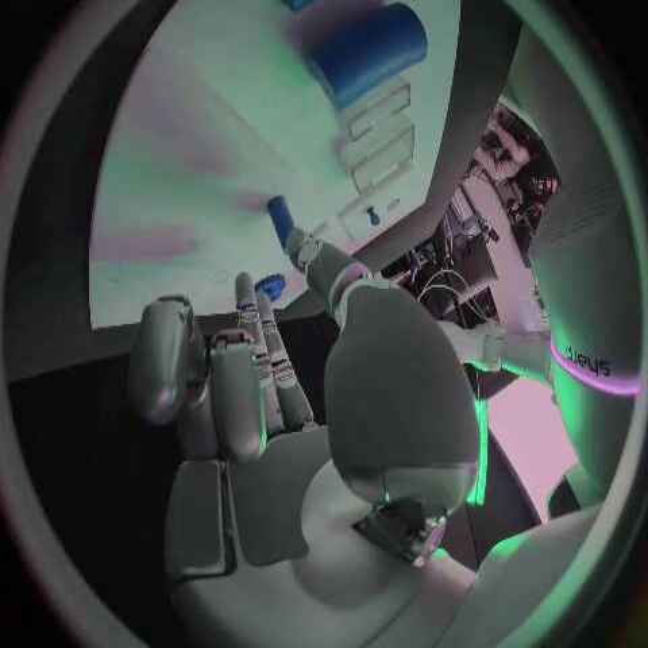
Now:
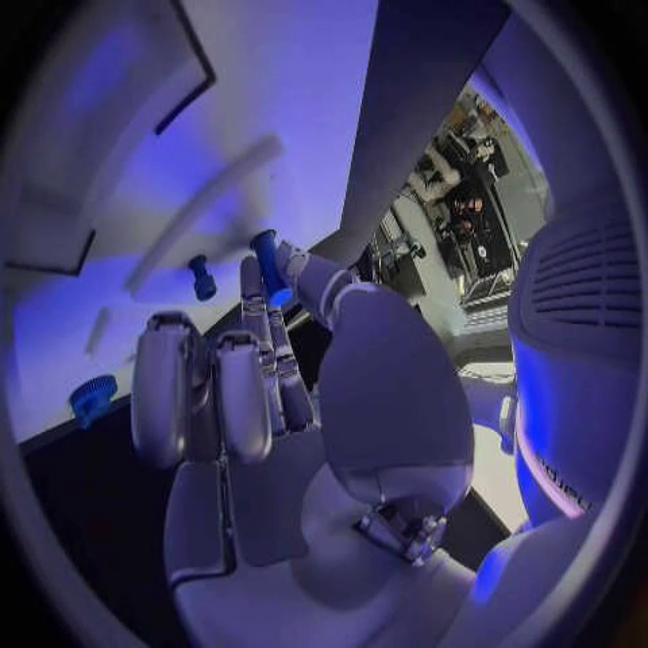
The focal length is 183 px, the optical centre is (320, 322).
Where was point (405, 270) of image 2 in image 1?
[477, 253]
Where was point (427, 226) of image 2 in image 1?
[500, 207]
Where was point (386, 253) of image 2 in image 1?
[458, 233]
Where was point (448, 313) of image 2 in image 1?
[522, 304]
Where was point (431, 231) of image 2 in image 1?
[504, 213]
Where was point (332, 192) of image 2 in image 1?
[423, 182]
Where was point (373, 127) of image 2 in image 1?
[442, 151]
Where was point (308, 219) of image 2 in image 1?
[410, 196]
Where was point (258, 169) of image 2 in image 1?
[401, 174]
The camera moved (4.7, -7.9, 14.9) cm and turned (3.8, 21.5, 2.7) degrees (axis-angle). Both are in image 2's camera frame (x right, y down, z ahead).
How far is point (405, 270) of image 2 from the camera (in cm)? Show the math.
Match in image 1: (477, 253)
Lens distortion: too large to triangulate
Depth by eye ≈ 137.3 cm
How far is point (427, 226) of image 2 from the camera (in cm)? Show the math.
Match in image 1: (500, 207)
Lens distortion: too large to triangulate
Depth by eye ≈ 238.0 cm
